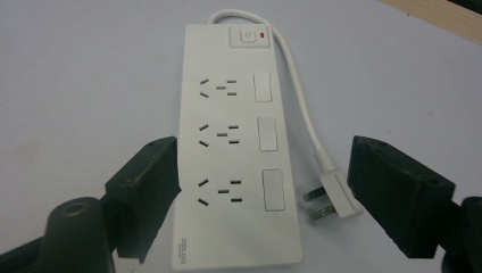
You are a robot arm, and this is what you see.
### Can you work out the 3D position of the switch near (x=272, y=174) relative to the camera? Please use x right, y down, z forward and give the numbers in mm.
(23, 28, 181)

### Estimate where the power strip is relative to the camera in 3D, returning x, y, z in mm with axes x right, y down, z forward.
(-2, 63, 165)

